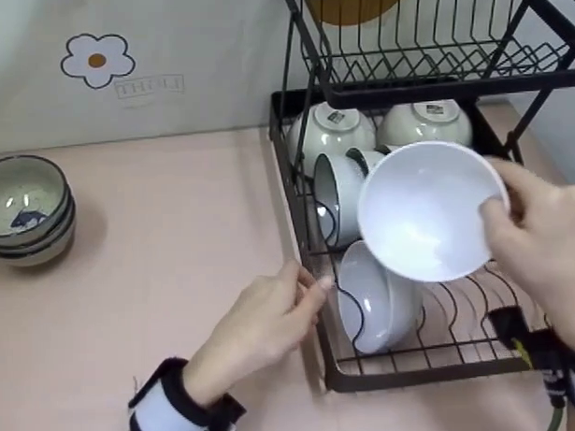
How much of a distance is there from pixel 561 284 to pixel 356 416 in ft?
0.813

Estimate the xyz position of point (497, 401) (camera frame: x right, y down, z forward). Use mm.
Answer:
(209, 186, 532)

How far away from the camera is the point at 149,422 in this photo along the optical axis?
36.2cm

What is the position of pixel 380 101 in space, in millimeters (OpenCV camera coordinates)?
(79, -99, 427)

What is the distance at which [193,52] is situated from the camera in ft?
1.966

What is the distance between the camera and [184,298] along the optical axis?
564 millimetres

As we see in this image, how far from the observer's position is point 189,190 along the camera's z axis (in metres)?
0.663

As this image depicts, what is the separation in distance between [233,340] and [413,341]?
0.236m

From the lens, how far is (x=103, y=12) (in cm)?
51.3

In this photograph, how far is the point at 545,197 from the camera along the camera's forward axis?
0.360 m

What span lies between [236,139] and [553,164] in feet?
1.504

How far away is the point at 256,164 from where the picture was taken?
70.0 cm

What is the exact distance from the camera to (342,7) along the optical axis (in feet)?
1.758

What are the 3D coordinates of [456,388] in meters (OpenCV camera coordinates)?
(0.171, 0.177, 0.538)

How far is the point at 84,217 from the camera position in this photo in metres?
0.623
